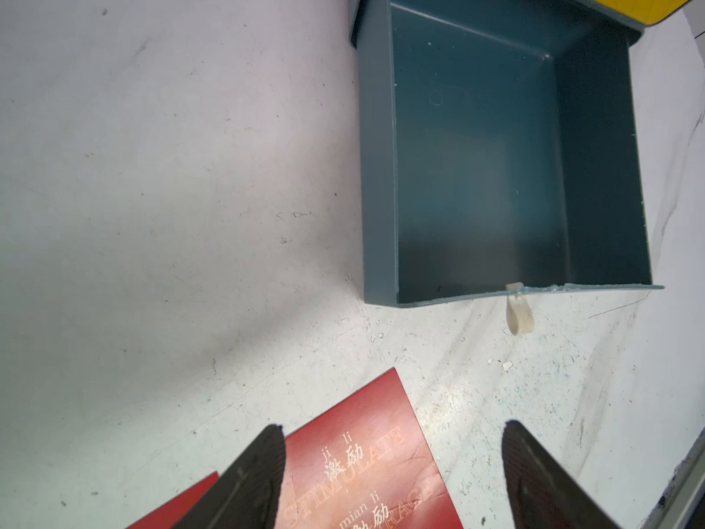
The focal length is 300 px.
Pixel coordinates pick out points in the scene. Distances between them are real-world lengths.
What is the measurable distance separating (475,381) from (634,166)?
0.17m

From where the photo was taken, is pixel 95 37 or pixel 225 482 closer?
pixel 225 482

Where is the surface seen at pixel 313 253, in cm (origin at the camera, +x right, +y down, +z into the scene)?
(-2.2, -0.6, 17.9)

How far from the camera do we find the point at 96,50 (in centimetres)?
16.3

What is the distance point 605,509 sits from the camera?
21.7 cm

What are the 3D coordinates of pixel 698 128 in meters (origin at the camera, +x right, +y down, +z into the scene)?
(0.413, -0.153, 0.309)

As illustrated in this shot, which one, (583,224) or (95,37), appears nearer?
(95,37)

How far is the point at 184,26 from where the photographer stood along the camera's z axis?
0.572 feet

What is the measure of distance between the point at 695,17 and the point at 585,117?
13.74 inches

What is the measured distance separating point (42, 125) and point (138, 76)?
0.05 meters

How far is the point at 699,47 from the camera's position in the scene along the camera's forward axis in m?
0.33

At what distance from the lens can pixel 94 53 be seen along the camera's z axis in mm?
162

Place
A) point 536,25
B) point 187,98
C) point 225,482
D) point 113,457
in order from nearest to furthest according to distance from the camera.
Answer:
point 225,482 → point 113,457 → point 187,98 → point 536,25

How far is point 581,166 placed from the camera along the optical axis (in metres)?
0.21

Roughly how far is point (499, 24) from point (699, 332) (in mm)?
354

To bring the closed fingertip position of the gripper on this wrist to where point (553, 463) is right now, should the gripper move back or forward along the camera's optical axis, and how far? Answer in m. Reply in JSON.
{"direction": "back", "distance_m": 0.021}

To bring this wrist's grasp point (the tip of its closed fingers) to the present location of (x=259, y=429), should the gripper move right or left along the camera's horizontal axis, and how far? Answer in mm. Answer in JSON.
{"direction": "left", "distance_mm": 59}

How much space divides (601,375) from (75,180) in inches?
14.56

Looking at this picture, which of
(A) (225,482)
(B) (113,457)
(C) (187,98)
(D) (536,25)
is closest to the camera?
(A) (225,482)

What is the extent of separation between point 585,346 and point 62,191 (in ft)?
1.15

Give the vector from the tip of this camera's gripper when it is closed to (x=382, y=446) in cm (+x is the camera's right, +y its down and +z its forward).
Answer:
(0.8, 5.2, 8.3)

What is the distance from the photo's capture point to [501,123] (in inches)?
8.57

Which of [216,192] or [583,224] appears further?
[583,224]

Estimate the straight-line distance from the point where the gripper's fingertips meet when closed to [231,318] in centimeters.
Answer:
10.5

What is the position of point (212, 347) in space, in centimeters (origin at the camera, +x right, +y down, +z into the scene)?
(-7.1, 4.0, 16.2)

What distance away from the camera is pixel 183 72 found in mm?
172

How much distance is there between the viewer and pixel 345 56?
197 mm
